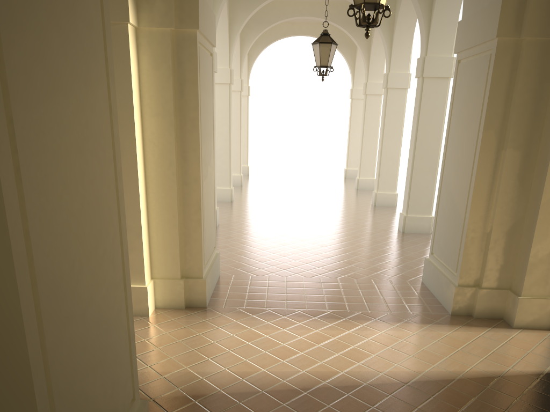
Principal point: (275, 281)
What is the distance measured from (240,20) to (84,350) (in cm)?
1362

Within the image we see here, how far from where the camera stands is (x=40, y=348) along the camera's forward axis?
2.13 metres

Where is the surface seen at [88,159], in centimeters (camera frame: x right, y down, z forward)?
(-103, -68, 260)

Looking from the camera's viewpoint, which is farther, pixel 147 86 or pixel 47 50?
pixel 147 86

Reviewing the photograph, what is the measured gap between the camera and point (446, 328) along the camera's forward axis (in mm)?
6278

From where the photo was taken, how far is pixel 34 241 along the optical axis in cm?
205

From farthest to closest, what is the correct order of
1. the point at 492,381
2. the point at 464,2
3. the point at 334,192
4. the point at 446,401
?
1. the point at 334,192
2. the point at 464,2
3. the point at 492,381
4. the point at 446,401

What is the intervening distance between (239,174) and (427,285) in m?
12.5

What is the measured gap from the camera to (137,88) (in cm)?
567

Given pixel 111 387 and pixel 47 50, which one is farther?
pixel 111 387

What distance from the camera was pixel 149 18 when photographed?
5490 millimetres

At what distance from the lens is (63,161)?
2.30m

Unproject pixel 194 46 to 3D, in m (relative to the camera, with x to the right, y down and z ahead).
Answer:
(-0.98, -2.85, 5.70)

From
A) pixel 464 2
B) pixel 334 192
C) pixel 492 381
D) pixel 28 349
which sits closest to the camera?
pixel 28 349

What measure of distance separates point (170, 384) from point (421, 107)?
8.94 meters

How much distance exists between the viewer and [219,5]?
10.2 meters

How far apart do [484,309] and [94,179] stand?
5.66m

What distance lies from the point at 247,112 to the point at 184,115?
1674 centimetres

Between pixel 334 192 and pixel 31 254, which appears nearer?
pixel 31 254

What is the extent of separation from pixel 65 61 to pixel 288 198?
14.1 metres

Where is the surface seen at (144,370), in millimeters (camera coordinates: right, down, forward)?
(-1395, 960, 5039)

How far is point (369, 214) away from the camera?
13.9 m

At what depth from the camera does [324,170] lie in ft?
84.8
